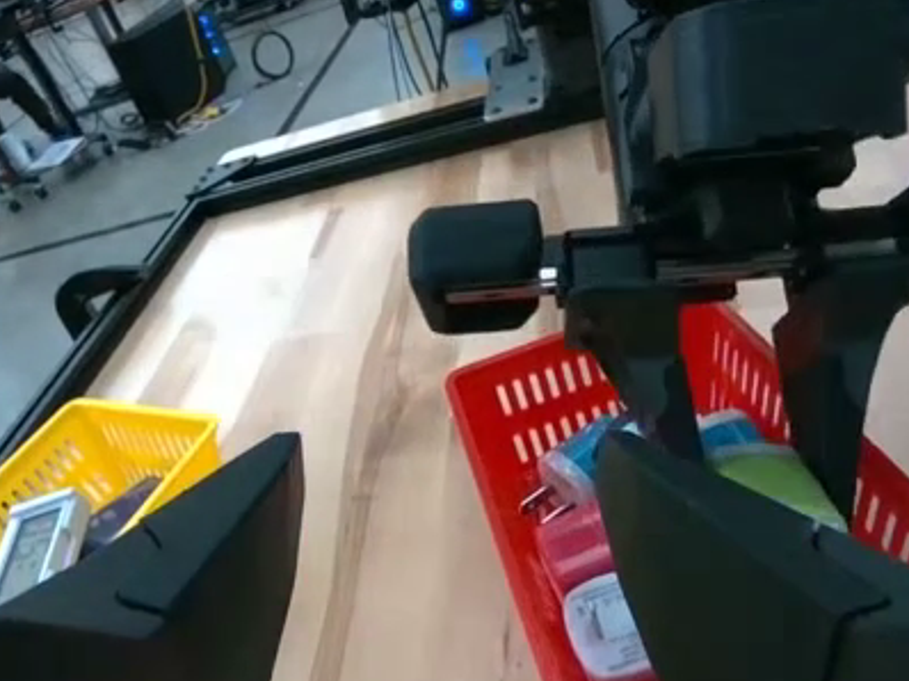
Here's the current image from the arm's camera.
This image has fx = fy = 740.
Along the hand's up/down axis, how far is the small white digital clock from the gripper's pointing line?
1) 12.9 cm down 2) 12.9 cm up
=> 1
How long is a straight line from the fingertips to the red tray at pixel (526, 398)?
1) 4.0 cm 2) 18.2 cm 3) 1.9 cm 4) 8.6 cm
=> 2
Would lining up on the small white digital clock mean heading right?
1) Yes 2) No
=> 2
What forward distance along the tool axis separates the fingertips from the small white digital clock?
1) 10.6 cm 2) 15.2 cm
=> 2
